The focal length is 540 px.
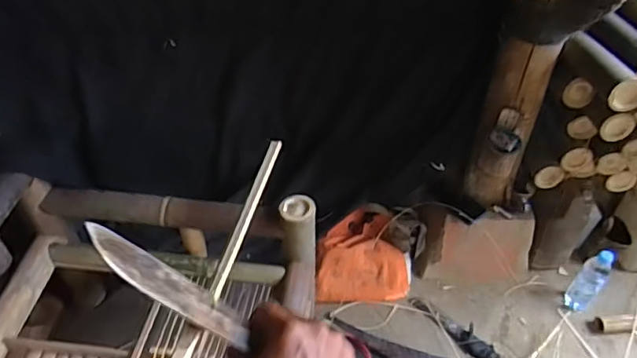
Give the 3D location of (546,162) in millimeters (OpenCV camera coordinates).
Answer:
(545, -40, 1277)

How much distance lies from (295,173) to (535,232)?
66.3 centimetres

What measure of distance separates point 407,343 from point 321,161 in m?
0.538

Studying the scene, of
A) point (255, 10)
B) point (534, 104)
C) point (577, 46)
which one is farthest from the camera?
point (255, 10)

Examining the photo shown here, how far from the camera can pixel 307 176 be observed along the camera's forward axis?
1509mm

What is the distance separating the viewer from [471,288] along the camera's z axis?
4.789ft

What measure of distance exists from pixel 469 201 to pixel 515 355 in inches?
15.85

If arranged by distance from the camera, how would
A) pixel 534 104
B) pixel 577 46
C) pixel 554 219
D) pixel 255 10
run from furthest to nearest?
pixel 255 10, pixel 554 219, pixel 534 104, pixel 577 46

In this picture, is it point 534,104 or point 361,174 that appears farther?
point 361,174

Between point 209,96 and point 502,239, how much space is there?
867 mm

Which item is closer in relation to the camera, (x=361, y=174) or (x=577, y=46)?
(x=577, y=46)

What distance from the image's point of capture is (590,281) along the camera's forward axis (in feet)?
4.525

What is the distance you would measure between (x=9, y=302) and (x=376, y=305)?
86.5 centimetres

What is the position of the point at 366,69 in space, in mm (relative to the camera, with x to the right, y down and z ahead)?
(131, -301, 1471)

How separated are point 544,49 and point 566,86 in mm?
105

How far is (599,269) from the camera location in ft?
4.403

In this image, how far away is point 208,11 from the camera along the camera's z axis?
146.8 centimetres

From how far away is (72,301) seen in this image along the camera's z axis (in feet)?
4.692

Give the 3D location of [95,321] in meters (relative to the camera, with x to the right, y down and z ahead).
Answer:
(-0.620, 0.397, 1.489)

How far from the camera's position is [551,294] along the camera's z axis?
1.475 metres

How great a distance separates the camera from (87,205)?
121.0 cm

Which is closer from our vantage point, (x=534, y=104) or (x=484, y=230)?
(x=534, y=104)

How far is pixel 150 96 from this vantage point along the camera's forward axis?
4.801 ft
